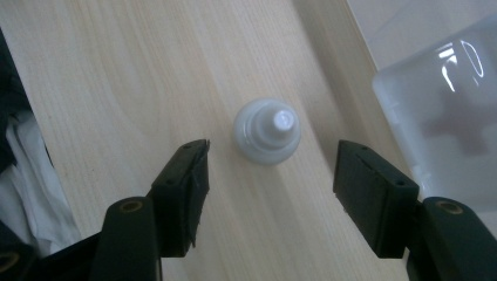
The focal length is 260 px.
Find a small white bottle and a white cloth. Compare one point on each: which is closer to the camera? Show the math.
Small white bottle: at (266, 145), depth ≈ 15.2 cm
White cloth: at (35, 210), depth ≈ 21.8 cm
Compare the depths: 15.2 < 21.8
Closer: small white bottle
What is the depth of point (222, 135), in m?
0.159
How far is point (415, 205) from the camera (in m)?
0.070
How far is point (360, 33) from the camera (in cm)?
16.9
